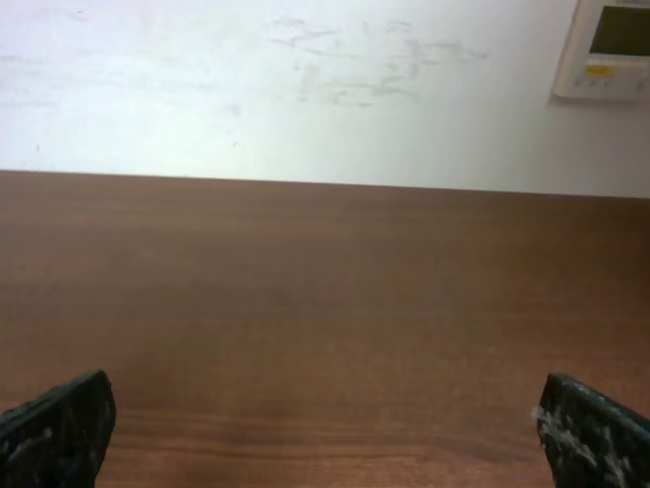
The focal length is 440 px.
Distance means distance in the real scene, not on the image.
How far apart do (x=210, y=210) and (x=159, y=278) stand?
14.2cm

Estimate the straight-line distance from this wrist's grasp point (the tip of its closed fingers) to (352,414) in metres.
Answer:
0.213

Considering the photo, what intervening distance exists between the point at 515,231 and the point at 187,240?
0.383 meters

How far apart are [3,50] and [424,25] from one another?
507 millimetres

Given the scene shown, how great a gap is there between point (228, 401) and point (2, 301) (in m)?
0.227

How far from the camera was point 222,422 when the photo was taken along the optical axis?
0.282 meters

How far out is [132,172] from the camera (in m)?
0.606

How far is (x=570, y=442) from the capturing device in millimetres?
84

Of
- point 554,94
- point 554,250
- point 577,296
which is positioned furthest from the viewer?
point 554,94

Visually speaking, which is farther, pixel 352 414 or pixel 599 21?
pixel 599 21

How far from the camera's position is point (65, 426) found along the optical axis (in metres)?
0.080

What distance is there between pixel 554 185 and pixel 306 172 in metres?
0.356

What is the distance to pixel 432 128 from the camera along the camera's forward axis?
58.3cm

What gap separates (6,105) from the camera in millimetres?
557

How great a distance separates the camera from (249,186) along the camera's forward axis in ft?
1.968

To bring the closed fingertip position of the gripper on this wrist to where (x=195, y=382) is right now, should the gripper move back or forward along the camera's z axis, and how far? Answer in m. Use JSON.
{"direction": "forward", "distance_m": 0.213}

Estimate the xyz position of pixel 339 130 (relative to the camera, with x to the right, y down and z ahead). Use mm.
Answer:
(19, -150, 584)

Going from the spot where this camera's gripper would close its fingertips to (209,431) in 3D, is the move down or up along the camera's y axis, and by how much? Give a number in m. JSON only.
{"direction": "down", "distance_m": 0.083}

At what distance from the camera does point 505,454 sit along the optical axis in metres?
0.271

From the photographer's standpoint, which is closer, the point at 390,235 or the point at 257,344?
the point at 257,344

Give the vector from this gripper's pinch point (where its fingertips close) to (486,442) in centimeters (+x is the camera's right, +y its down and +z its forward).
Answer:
(10.3, 9.2, 18.3)

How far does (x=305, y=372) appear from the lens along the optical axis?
32.2cm

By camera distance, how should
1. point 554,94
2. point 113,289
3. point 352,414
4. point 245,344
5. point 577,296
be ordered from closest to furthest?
point 352,414
point 245,344
point 113,289
point 577,296
point 554,94

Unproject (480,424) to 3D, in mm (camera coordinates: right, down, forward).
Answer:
(103, 120, 290)

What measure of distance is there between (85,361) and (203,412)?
0.102 m

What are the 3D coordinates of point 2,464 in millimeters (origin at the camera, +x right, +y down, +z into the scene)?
(-48, 33, 65)

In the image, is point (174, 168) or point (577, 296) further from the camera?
point (174, 168)
